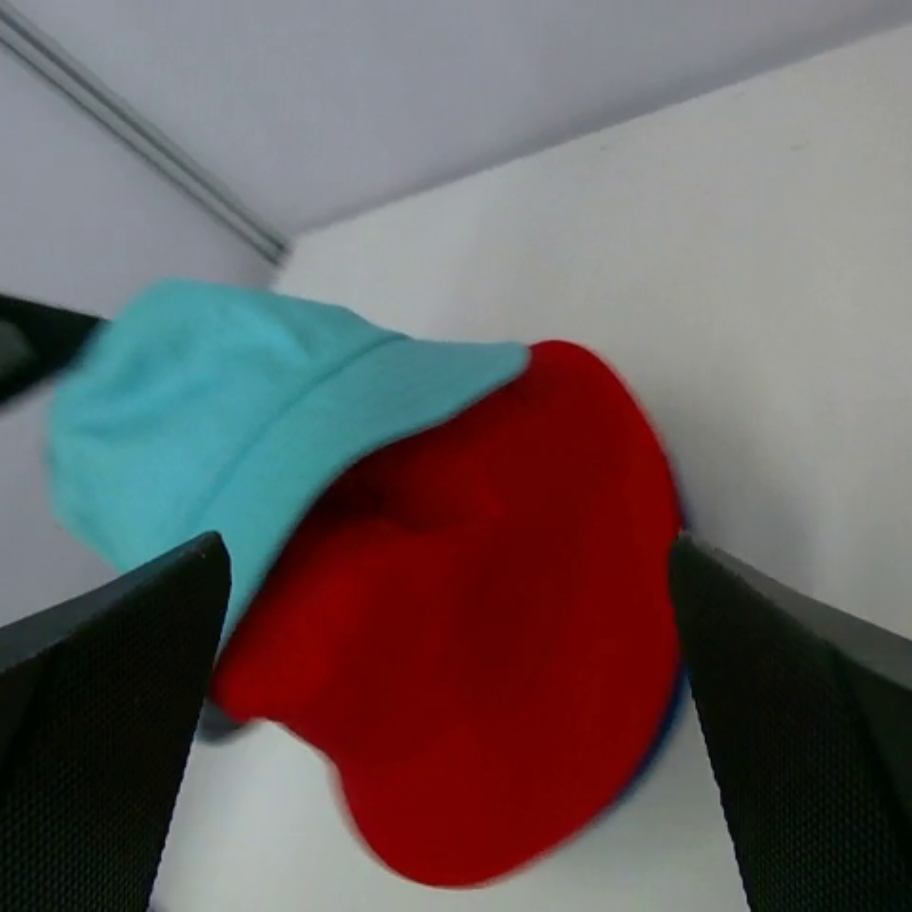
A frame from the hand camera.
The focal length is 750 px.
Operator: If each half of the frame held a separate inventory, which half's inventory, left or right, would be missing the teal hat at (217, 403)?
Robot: right
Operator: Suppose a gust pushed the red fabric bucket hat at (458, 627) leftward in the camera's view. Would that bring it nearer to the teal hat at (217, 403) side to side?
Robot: yes
